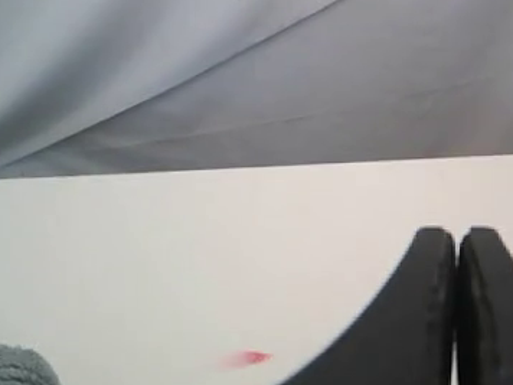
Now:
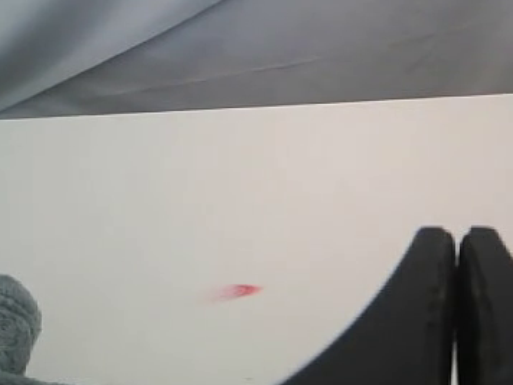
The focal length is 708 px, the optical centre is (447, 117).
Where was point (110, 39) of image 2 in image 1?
[122, 94]
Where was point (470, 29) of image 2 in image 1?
[474, 84]
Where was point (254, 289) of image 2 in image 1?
[264, 356]
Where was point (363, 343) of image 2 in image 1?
on the gripper
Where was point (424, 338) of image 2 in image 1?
on the gripper
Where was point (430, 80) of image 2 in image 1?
[435, 133]
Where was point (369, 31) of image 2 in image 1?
[375, 85]
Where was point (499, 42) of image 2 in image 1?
[503, 96]
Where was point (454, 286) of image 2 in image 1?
on the gripper
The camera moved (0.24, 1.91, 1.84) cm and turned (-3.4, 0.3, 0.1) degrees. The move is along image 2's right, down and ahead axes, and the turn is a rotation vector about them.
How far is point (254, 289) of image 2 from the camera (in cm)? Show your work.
Match in image 1: (264, 356)
Lens distortion: small
Without the rotation = (264, 356) rotated by (3.4, -0.3, -0.1) degrees = (264, 311)
Disparity in y = 311 - 289 = 22 px
Pixels from centre = 311 - 117 = 194 px
Depth = (focal length * move down - pixels from centre * move ahead) / disparity = (708 * 1.91 - 194 * 1.84) / 22 = (1352.28 - 356.96) / 22 = 995.32 / 22 = 45.2 cm
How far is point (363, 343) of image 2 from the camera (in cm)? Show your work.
Match in image 1: it moves with the camera, so can't triangulate
Depth by eye: about 7.9 cm
